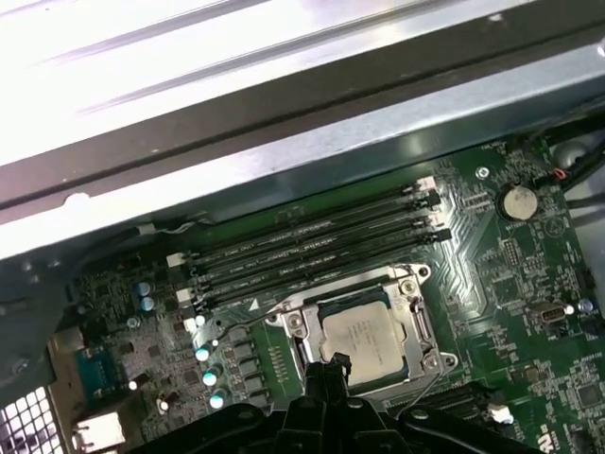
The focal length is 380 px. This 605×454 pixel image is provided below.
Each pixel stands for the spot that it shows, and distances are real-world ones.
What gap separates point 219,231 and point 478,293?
16.1cm

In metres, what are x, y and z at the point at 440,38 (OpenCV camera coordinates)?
(0.028, -0.039, 0.075)

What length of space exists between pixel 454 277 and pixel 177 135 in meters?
0.196

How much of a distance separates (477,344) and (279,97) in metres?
0.209

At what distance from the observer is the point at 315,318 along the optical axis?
219 millimetres

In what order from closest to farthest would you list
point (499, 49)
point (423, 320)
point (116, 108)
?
point (499, 49) → point (423, 320) → point (116, 108)

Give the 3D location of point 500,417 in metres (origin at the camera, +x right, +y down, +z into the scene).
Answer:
(0.111, 0.103, 0.206)

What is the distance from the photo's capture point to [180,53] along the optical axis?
9.63 inches

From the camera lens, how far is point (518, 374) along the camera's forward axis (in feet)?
0.735

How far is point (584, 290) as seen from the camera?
8.81 inches

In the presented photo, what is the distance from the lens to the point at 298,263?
0.225 m

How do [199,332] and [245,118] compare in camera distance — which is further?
[199,332]

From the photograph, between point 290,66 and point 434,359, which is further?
point 290,66

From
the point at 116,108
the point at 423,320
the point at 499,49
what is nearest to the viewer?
the point at 499,49

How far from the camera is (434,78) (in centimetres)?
7.5

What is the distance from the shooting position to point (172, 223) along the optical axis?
0.200 m

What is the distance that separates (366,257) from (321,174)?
0.074m

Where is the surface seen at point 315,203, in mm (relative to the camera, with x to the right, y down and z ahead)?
(8, -17, 226)

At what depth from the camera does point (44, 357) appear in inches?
7.68

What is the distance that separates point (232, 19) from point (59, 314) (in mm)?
204

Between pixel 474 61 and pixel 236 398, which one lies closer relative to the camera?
pixel 474 61

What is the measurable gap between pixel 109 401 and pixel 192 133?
200 millimetres

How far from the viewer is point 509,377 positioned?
22.4cm
